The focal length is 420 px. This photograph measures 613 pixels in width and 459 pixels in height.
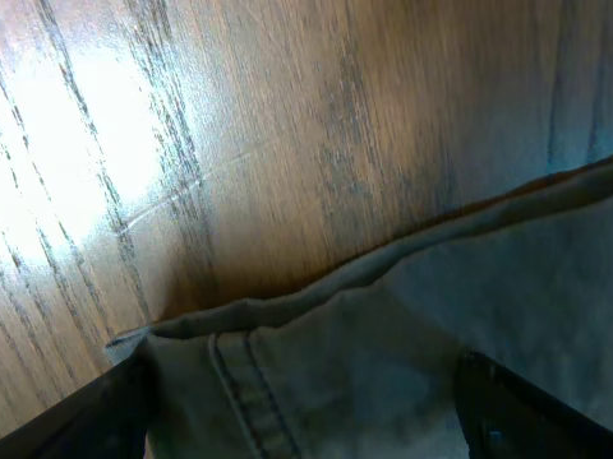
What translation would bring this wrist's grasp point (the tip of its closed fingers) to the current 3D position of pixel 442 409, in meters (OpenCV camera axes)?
(0.033, 0.008, 0.001)

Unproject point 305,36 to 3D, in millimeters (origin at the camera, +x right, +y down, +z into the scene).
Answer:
(0, -35, 75)

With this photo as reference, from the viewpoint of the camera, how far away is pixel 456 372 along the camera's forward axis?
0.308 feet

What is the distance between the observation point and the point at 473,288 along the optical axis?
0.288 ft

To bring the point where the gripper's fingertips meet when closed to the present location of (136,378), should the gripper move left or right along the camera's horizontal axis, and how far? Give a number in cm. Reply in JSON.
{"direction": "left", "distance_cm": 3.5}

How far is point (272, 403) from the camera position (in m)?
0.09

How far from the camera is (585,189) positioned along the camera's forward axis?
0.08 metres

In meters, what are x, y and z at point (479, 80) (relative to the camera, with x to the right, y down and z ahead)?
(0.033, -0.028, 0.079)

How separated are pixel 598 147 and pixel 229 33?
0.08m

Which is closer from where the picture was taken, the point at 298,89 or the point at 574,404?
the point at 298,89

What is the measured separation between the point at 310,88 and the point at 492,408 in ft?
0.23

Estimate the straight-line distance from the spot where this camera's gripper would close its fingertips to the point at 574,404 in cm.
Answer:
6.7

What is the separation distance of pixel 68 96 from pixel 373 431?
9.6 centimetres

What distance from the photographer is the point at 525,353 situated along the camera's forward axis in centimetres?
9.4

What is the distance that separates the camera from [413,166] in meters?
0.08

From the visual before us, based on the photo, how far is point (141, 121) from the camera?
0.08 meters

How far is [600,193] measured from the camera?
0.276ft

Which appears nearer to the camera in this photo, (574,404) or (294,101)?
(294,101)

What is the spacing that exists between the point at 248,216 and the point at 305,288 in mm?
20

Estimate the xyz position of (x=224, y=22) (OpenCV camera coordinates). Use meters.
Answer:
(-0.015, -0.037, 0.074)

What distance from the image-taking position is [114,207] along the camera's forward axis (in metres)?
0.08

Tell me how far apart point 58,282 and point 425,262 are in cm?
7.8

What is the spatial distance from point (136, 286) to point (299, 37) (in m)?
0.06
